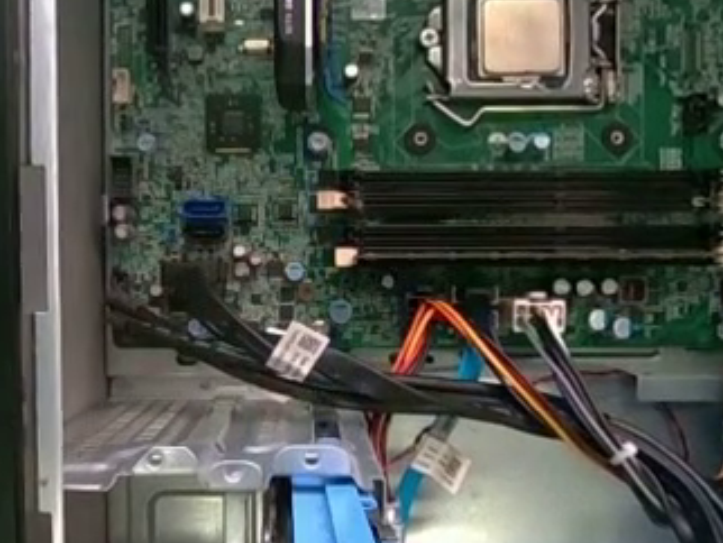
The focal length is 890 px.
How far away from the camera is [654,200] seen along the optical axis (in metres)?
0.347

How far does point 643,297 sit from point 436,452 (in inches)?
4.07

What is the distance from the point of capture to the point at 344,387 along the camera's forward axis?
0.921 ft

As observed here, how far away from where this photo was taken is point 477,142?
0.349 meters

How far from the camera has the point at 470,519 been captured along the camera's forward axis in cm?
36.7

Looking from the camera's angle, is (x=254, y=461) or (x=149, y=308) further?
(x=149, y=308)

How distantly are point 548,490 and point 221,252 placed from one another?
16.5 cm

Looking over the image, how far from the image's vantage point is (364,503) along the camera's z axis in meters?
0.184

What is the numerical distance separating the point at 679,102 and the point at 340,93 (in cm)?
13.0

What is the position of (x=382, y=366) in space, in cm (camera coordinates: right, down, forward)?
(0.8, 3.7, 34.5)

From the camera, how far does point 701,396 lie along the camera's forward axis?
1.182 ft

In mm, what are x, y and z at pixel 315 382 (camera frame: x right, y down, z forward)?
(-15, 35, 280)

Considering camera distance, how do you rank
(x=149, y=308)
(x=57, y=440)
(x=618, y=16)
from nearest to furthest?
1. (x=57, y=440)
2. (x=149, y=308)
3. (x=618, y=16)

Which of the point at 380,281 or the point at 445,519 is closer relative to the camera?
the point at 380,281

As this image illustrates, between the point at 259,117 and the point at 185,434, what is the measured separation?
0.140m

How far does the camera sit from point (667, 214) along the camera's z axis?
1.140 feet

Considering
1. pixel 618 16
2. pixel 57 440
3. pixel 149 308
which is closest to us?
pixel 57 440

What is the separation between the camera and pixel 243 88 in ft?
1.128

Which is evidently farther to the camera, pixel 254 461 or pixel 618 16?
pixel 618 16

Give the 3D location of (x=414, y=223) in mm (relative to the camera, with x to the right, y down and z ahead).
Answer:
(19, -18, 339)

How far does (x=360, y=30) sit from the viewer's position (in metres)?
0.348

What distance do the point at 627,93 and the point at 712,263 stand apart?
0.073 metres

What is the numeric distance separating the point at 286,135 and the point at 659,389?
0.581ft
